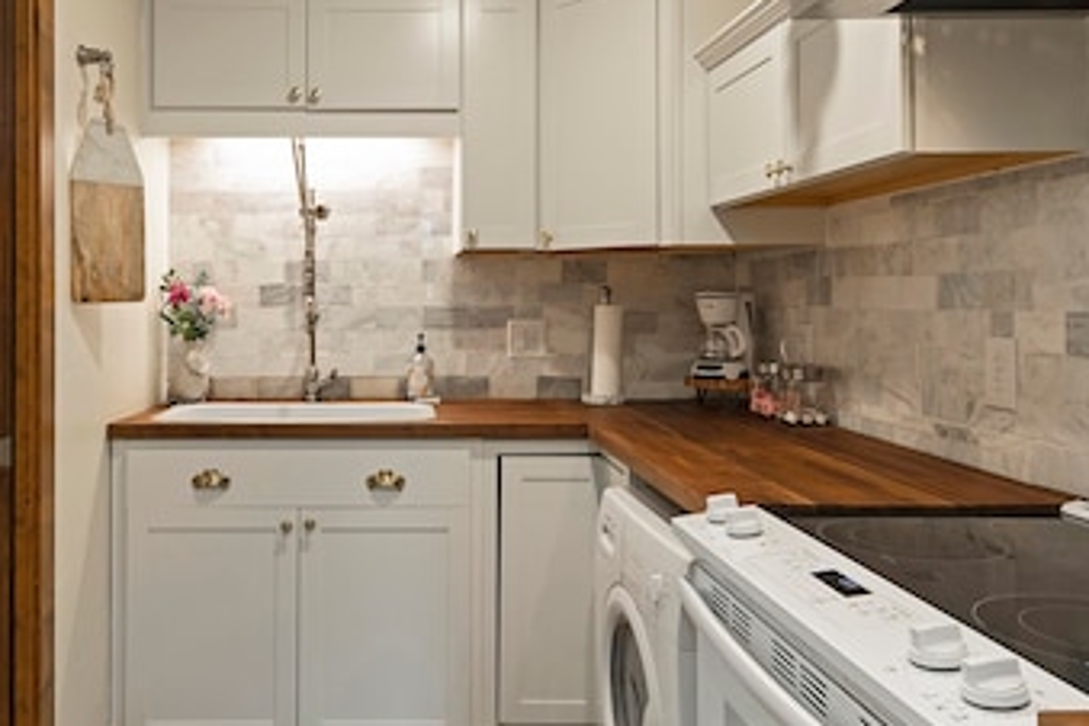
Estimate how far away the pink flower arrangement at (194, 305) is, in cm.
299.6
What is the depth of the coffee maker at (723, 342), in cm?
295.1
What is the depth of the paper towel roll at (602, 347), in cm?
297.7
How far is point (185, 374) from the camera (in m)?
3.080
